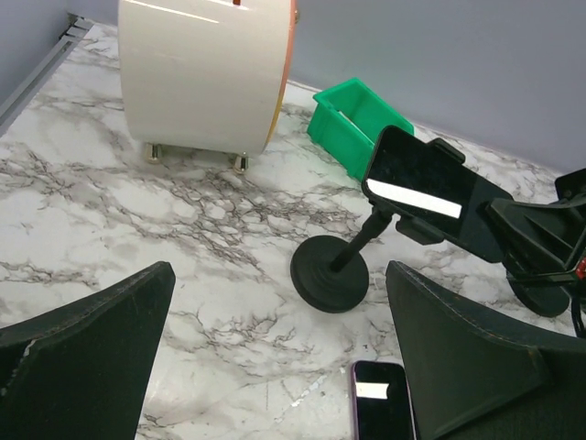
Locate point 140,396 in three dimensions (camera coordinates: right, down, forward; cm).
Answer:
(-5.2, 5.7, 11.8)

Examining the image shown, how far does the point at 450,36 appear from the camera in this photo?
63.0 centimetres

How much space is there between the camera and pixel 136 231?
1.467 feet

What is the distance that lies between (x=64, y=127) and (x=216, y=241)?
0.889 ft

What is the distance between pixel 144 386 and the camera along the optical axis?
121 millimetres

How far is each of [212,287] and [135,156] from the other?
226mm

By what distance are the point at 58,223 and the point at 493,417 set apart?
479 millimetres

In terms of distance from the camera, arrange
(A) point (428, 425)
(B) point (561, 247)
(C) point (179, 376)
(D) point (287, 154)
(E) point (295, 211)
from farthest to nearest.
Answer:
(D) point (287, 154) → (E) point (295, 211) → (C) point (179, 376) → (B) point (561, 247) → (A) point (428, 425)

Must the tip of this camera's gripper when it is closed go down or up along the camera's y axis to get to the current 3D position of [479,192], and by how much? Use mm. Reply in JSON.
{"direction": "up", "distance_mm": 47}

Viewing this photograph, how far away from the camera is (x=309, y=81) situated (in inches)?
28.58

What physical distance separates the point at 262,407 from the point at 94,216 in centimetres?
30.2

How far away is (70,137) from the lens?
0.492m

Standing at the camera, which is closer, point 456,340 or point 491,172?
point 456,340

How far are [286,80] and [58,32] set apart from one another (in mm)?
503

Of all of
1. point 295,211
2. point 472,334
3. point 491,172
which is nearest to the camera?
point 472,334

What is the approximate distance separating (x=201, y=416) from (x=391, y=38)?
25.88 inches

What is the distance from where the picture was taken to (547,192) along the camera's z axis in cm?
78.2

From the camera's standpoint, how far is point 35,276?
0.384m

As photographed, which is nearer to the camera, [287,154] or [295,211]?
[295,211]

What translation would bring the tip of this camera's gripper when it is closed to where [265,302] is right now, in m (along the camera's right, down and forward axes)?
(-0.032, 0.078, 0.299)

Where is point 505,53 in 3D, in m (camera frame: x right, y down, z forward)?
(0.382, -0.311, 0.647)

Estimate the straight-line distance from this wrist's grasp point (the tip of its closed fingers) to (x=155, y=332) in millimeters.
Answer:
53

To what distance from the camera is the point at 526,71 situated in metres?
0.669

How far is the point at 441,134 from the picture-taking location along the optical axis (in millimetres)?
782

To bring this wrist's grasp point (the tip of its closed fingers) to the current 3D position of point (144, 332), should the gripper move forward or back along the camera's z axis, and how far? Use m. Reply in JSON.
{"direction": "back", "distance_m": 0.029}

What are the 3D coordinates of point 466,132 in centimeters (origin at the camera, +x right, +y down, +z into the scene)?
(38.0, -20.5, 79.6)
